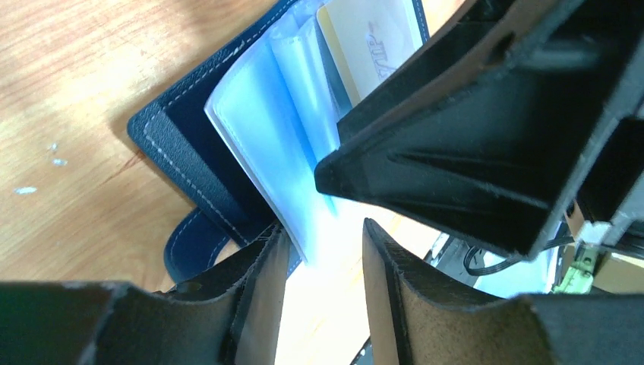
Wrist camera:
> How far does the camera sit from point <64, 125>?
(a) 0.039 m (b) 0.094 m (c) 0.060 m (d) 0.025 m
b
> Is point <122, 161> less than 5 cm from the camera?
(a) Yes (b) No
b
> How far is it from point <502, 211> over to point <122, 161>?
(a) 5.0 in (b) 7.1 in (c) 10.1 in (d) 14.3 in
a
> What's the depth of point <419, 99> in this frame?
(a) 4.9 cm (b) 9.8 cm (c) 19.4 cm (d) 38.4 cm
b
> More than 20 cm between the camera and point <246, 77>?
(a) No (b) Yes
a
